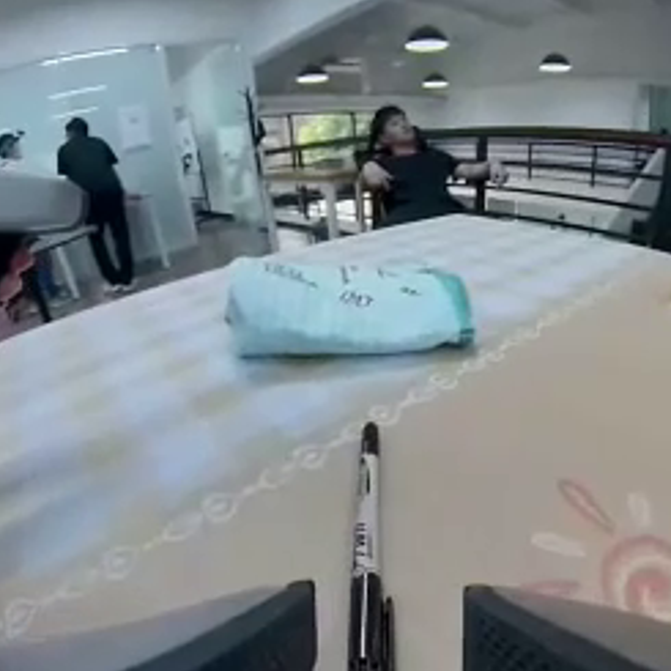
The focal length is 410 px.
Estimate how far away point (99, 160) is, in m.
2.828
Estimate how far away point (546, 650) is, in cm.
6.5
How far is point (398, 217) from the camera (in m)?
1.938
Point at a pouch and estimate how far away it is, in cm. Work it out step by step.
Position in the image: (346, 308)
Opposite edges: (225, 309), (469, 301)
Size in the image = sqrt((469 - 225)**2 + (309 - 301)**2) = 244 px
Actual size ~ 18.0 cm
Distance from the camera = focal length * actual size / size in the image = 410 * 18.0 / 244 = 30.2 cm
